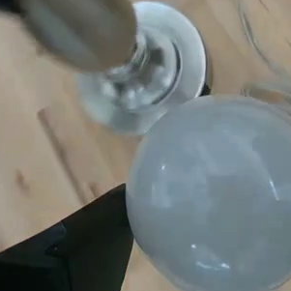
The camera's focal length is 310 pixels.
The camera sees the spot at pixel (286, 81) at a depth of 27.5 centimeters.
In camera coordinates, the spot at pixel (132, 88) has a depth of 28.9 centimeters.
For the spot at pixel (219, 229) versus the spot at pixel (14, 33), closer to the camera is the spot at pixel (219, 229).
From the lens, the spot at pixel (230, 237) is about 7.3 centimeters away.
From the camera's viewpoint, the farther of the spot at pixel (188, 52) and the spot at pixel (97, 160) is the spot at pixel (97, 160).
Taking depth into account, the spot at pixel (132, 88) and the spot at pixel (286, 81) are 14.3 centimeters apart.
